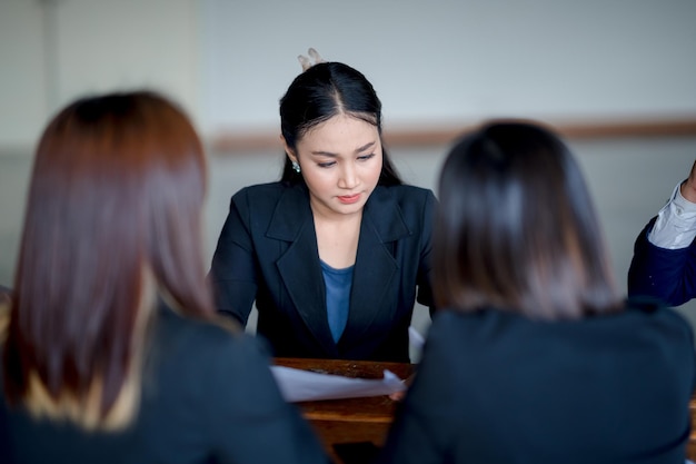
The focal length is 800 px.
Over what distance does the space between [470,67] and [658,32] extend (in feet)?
7.12

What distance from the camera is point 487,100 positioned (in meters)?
8.66

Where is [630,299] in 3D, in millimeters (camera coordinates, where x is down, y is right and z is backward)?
(95, 396, -1125)

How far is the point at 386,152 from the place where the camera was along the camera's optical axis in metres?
2.10

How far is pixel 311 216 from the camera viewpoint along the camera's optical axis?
1.97 meters

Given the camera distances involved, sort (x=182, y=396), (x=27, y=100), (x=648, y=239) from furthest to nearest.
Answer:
(x=27, y=100) > (x=648, y=239) > (x=182, y=396)

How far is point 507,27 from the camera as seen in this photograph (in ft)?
28.0

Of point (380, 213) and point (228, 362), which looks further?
point (380, 213)

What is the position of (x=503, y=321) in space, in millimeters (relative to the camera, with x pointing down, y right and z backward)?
(104, 181, -937)

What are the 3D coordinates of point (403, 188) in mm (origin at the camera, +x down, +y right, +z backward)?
(-109, 138, -2021)

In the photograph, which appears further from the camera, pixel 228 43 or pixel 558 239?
pixel 228 43

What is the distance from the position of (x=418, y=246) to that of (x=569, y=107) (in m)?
7.32

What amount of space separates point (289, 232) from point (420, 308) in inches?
77.4

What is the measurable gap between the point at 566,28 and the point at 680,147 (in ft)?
5.87

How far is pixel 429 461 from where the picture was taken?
94 cm

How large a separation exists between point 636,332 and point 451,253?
24 centimetres

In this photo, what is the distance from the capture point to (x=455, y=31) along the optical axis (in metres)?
8.47

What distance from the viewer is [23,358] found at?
0.93 meters

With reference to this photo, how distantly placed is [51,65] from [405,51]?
352 cm

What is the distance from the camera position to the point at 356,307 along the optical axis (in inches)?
74.1

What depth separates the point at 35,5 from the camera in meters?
7.48

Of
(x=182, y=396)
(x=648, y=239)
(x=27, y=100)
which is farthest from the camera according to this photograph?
(x=27, y=100)

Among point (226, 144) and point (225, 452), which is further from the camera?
point (226, 144)
